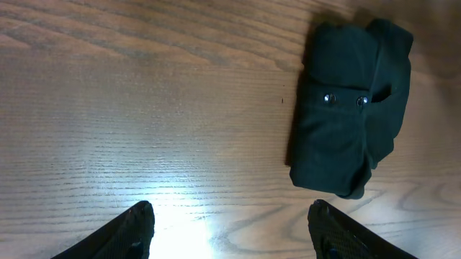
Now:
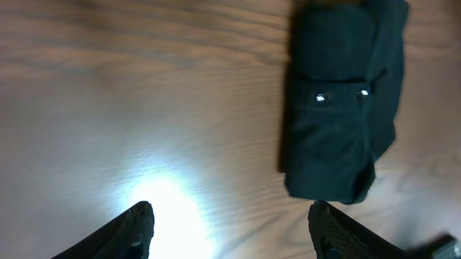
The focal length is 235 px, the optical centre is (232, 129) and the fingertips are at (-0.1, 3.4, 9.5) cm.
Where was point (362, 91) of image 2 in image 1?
[364, 98]
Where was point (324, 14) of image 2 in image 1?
[335, 32]
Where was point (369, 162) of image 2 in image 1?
[365, 161]
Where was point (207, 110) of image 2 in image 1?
[230, 101]
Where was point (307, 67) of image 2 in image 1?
[318, 73]
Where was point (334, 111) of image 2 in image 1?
[338, 111]
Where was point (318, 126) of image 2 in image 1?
[323, 123]
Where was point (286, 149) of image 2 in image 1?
[294, 142]
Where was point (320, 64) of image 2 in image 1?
[329, 71]
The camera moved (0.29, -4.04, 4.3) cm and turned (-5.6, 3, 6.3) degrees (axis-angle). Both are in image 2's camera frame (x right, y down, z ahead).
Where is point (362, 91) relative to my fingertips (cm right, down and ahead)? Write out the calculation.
In image 1: (364, 98)
Lens distortion: small
With the camera's turn undone = (364, 98) rotated by (5.6, -3, -6.3) degrees = (345, 62)
Disparity in y = 62 - 91 = -29 px
Pixels from centre = 62 - 129 = -67 px
Depth = (focal length × move down - pixels from centre × move ahead) / disparity = (235 × (-4.04) - (-67) × 4.3) / (-29) = (-949.4 - (-288.1)) / (-29) = -661.3 / (-29) = 22.8 cm
Right of the camera ≈ 12.8 cm
Down from the camera ≈ -3.8 cm
From the fingertips = (right, down, depth) - fingertips = (12.8, -3.8, 22.8) - (-0.1, 3.4, 9.5) = (12.9, -7.2, 13.3) cm
Between the fingers? no
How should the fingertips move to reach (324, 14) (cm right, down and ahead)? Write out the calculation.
In image 1: (335, 32)
Lens distortion: small
With the camera's turn undone = (335, 32) rotated by (5.6, -3, -6.3) degrees = (313, -4)
Disparity in y = -4 - 14 = -18 px
Pixels from centre = -4 - 129 = -133 px
Depth = (focal length × move down - pixels from centre × move ahead) / disparity = (235 × (-4.04) - (-133) × 4.3) / (-18) = (-949.4 - (-571.9)) / (-18) = -377.5 / (-18) = 21.0 cm
Right of the camera ≈ 8.3 cm
Down from the camera ≈ -10.4 cm
From the fingertips = (right, down, depth) - fingertips = (8.3, -10.4, 21.0) - (-0.1, 3.4, 9.5) = (8.4, -13.8, 11.5) cm
Between the fingers? no
